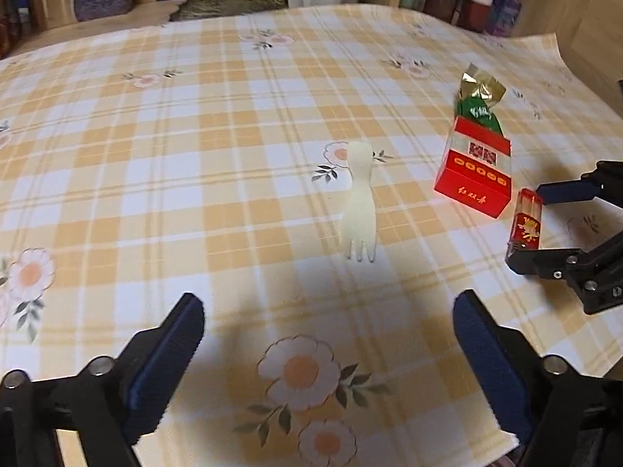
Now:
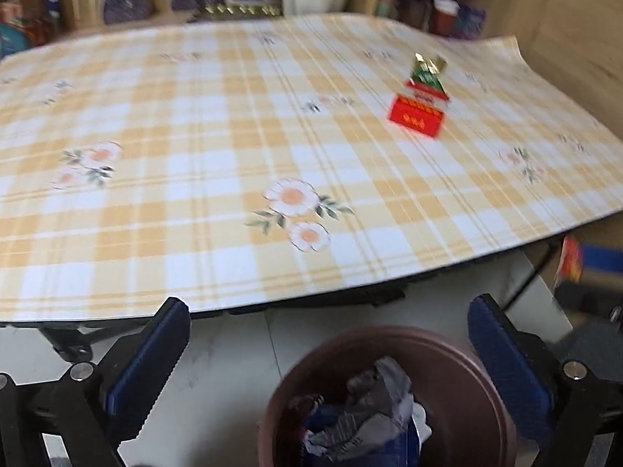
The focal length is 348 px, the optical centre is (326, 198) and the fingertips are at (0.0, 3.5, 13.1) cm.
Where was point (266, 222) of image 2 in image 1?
[263, 423]
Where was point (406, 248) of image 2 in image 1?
[460, 440]
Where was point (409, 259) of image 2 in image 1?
[462, 457]
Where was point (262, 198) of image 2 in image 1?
[255, 378]
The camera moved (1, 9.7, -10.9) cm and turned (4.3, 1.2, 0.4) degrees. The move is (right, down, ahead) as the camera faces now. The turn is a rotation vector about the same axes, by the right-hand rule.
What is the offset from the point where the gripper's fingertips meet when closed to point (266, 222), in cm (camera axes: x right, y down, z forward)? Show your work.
In image 1: (263, 423)
Lens distortion: too large to triangulate
Depth ≈ 23.3 cm
Right of the camera = (x - centre x) · depth / focal length = (266 - 326) · 23.3 / 348 = -4.0 cm
Down from the camera = (y - centre y) · depth / focal length = (222 - 198) · 23.3 / 348 = 1.6 cm
Offset = (right, down, depth) - fingertips = (-4.0, 1.6, 23.3) - (0.0, 3.5, 13.1) = (-4.0, -1.9, 10.2) cm
Between the fingers? no
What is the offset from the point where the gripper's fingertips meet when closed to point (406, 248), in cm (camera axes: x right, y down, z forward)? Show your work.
In image 1: (460, 440)
Lens distortion: too large to triangulate
Depth ≈ 23.6 cm
Right of the camera ≈ 5.6 cm
Down from the camera ≈ 3.5 cm
Offset = (right, down, depth) - fingertips = (5.6, 3.5, 23.6) - (0.0, 3.5, 13.1) = (5.6, 0.0, 10.5) cm
Between the fingers? no
